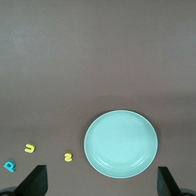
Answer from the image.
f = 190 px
Is the green plate at column 121, row 143 positioned to the left or right of the gripper in this frame?
[1] left
[2] right
Answer: 2
Along the approach direction, how far is the green plate at column 121, row 143 past the fingertips?
[1] 20.6 cm
[2] 12.1 cm
[3] 59.7 cm
[4] 35.1 cm
Answer: 4
